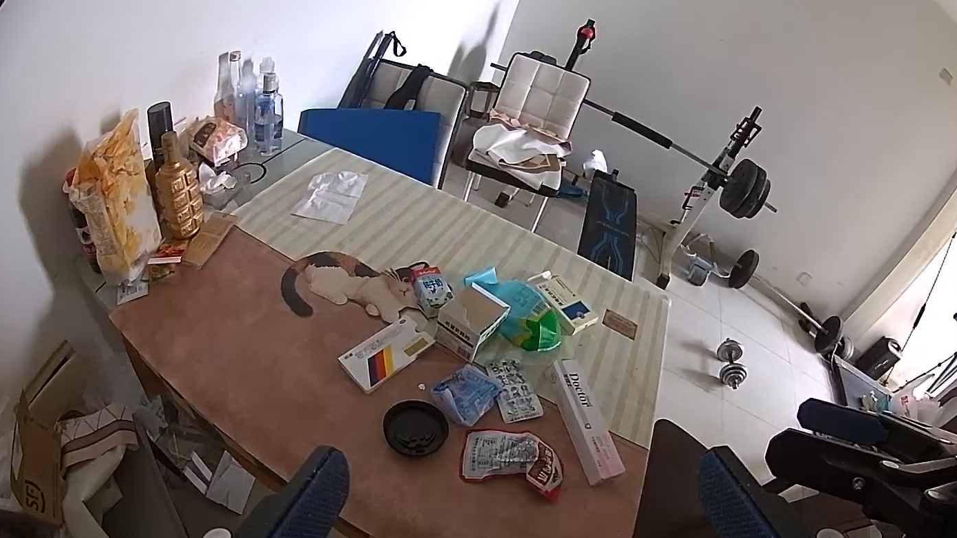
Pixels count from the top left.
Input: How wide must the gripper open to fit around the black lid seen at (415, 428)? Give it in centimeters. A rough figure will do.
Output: That'd be about 9 centimeters.
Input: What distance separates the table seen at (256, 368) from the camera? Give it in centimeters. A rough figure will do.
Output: 54 centimeters.
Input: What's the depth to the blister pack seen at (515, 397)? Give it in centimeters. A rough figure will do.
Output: Maybe 66 centimeters.
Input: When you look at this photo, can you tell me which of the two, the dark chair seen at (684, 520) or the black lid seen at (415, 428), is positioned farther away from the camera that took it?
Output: The dark chair is the farther one.
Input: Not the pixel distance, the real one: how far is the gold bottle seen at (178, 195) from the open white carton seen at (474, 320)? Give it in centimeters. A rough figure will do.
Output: That's roughly 59 centimeters.
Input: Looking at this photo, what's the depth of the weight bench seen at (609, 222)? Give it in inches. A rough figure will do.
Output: It's 79 inches away.
